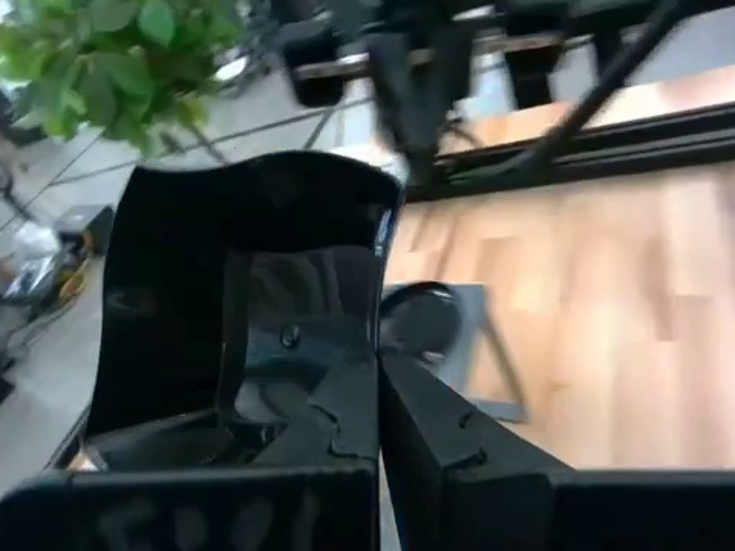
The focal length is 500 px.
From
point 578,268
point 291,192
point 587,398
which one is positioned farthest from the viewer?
point 578,268

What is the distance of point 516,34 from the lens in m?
0.334

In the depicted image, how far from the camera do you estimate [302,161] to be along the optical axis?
15.1 cm

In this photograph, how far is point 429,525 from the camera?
2.66 inches

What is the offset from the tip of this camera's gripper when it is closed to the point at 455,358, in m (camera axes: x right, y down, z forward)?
(0.046, 0.027, 0.173)

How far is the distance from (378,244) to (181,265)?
0.216 ft

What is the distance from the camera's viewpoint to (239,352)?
0.165m

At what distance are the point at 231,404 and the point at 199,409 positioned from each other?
0.035ft

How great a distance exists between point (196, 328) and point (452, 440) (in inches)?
4.68

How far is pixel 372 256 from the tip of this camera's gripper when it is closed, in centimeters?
5.2

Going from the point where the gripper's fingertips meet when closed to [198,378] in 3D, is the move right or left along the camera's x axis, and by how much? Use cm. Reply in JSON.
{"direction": "left", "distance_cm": 5.9}

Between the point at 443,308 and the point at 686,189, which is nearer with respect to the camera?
the point at 443,308

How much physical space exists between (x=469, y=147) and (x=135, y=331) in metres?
0.621

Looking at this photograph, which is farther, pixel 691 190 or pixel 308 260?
pixel 691 190

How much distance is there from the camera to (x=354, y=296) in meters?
0.154

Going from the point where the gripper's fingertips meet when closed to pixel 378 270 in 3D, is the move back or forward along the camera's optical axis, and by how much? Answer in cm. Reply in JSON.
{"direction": "forward", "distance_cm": 4.3}

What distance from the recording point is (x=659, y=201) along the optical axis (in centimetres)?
53.3

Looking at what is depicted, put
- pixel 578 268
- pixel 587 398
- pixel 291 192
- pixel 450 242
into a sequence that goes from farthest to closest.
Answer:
1. pixel 450 242
2. pixel 578 268
3. pixel 587 398
4. pixel 291 192

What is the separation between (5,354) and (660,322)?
9.854 ft

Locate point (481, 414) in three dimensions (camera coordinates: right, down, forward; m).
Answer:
(0.016, 0.020, 0.072)

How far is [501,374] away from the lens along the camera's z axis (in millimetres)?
452

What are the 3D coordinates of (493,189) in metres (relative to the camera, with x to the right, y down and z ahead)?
(0.159, -0.110, 0.642)

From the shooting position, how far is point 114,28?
407 mm

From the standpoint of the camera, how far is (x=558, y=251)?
1.751 ft

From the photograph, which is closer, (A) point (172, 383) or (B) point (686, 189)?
(A) point (172, 383)

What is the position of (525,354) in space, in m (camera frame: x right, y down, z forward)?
(0.143, 0.072, 0.458)

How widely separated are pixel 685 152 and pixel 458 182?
0.797 ft
